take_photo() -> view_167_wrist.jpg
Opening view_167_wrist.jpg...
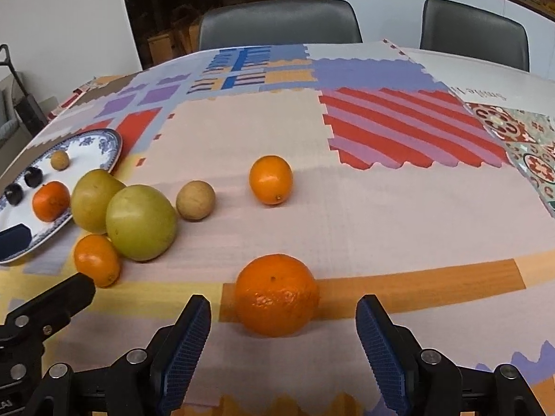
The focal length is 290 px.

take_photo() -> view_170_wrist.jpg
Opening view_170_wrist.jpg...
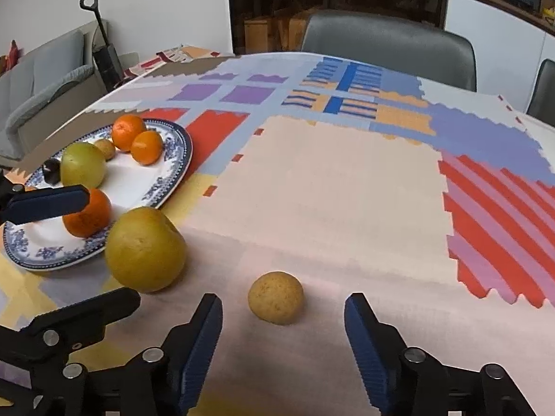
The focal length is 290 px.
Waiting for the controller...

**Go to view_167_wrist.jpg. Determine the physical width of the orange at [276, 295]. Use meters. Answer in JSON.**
{"value_m": 0.040}

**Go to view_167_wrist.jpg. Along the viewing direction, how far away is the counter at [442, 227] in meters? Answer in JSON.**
{"value_m": 0.177}

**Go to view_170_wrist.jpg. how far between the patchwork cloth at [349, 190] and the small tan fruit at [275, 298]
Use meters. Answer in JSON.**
{"value_m": 0.120}

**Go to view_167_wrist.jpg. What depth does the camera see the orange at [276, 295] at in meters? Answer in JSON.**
{"value_m": 0.121}

